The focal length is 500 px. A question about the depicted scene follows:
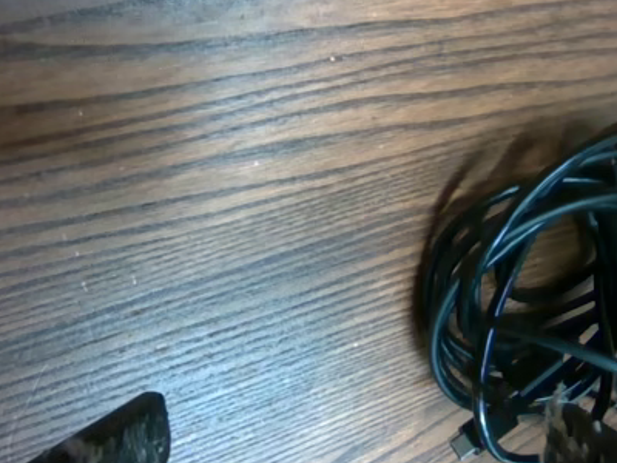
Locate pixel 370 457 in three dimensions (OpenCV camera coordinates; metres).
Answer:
(0.026, 0.094, 0.204)

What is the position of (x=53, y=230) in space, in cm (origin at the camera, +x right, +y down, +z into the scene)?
(-6.8, 0.0, 14.2)

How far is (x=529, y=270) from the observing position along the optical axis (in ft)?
0.656

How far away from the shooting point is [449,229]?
0.586ft

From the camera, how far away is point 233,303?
16.4 centimetres

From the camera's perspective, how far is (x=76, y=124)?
13.6 centimetres

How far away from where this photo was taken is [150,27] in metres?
0.135

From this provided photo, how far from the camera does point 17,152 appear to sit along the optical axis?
134 millimetres

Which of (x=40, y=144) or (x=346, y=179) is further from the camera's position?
(x=346, y=179)

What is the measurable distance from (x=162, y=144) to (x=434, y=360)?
0.120 meters

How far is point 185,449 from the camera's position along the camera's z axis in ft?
0.574

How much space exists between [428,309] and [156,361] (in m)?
0.095

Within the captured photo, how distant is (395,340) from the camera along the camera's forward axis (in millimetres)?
189

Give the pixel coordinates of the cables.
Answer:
(559, 277)

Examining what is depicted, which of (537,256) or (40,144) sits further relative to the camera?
(537,256)

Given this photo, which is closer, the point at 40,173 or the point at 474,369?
the point at 40,173

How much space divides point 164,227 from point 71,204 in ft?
0.079

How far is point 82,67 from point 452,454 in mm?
207
